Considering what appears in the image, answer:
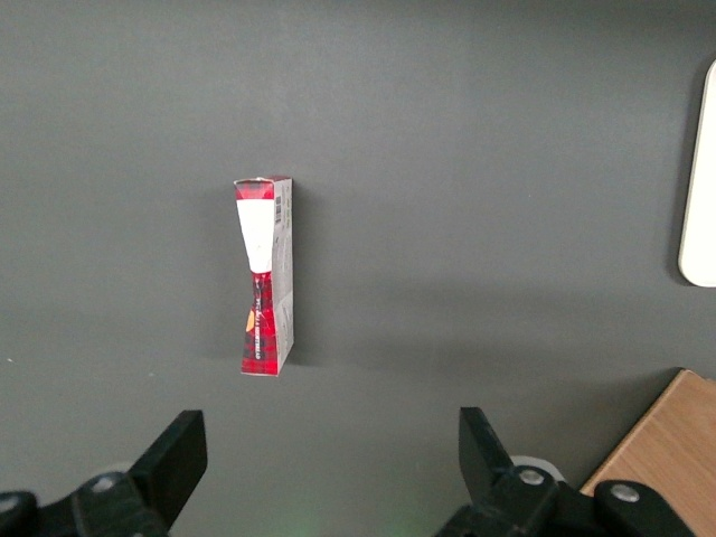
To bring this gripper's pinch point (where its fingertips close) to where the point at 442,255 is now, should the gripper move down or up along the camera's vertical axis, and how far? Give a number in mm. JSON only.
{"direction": "up", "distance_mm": 75}

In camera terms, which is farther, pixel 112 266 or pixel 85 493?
pixel 112 266

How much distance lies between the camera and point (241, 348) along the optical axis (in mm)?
577

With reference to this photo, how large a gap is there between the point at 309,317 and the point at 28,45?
45.8 centimetres

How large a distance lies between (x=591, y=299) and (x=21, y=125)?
73.0 centimetres

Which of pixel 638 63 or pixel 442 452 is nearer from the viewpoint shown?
pixel 638 63

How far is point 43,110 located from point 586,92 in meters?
0.637

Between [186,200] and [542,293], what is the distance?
1.494 ft

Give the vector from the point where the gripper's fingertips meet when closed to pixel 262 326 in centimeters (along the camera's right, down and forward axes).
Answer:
(-9.2, 0.2, 29.4)

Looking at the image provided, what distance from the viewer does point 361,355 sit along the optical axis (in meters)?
0.569

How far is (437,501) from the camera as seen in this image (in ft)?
2.011

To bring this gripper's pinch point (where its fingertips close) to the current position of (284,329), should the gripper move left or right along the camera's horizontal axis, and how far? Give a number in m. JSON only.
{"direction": "left", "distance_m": 0.079}

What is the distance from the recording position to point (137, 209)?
54.1 centimetres

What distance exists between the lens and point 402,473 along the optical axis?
606 mm

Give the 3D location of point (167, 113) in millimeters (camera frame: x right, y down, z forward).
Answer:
(-231, -191, 513)

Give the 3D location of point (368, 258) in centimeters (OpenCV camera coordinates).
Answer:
(0.9, -1.9, 54.0)

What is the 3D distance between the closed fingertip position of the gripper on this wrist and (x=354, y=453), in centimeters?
48.2

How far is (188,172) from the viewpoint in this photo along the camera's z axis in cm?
52.8

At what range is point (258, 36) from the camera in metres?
0.489

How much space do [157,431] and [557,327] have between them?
564mm

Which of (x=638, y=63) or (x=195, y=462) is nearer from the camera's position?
(x=195, y=462)

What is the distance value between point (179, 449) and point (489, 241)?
1.509ft

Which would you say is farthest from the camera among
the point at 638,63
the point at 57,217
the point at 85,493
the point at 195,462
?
the point at 57,217

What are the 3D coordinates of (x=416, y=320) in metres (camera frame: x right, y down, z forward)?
(0.071, 0.059, 0.554)

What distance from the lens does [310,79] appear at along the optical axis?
0.496 meters

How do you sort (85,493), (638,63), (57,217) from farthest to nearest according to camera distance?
(57,217) > (638,63) > (85,493)

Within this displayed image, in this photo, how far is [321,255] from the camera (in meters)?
0.542
